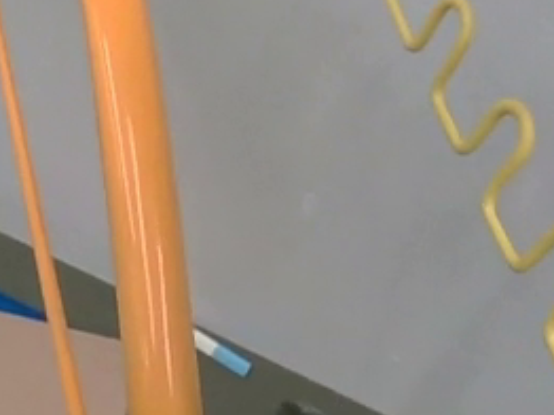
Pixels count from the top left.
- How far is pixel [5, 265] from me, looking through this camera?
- 25.4 in
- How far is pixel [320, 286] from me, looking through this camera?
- 23.4 in
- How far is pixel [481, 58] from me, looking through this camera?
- 17.8 in
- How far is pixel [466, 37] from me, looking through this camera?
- 17.2 in
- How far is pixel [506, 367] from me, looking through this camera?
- 23.2 in
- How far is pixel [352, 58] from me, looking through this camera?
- 18.7 in
